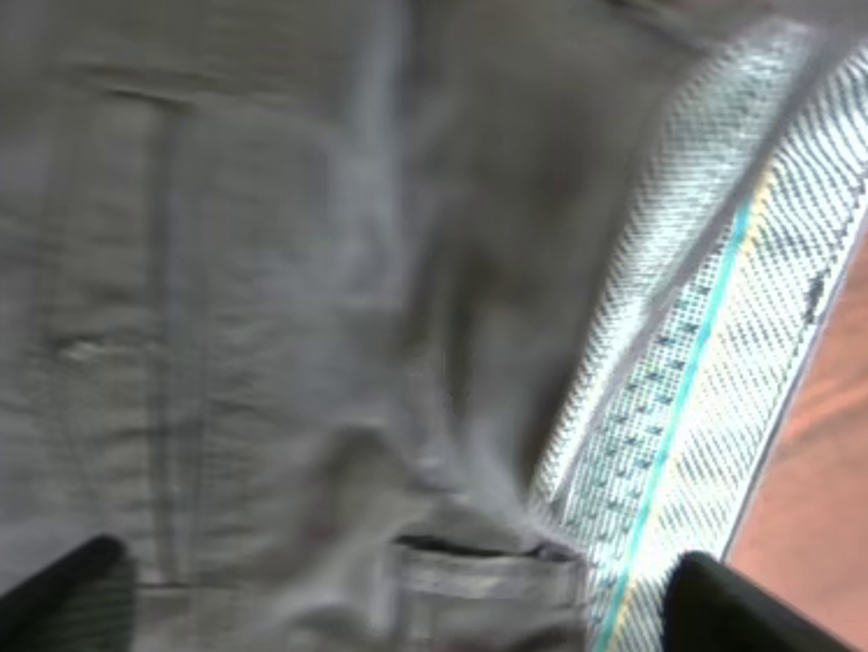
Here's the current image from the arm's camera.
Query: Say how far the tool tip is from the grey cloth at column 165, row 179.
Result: 0.129m
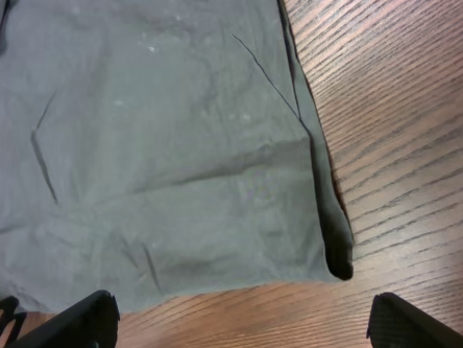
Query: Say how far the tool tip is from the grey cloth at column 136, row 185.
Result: 0.228m
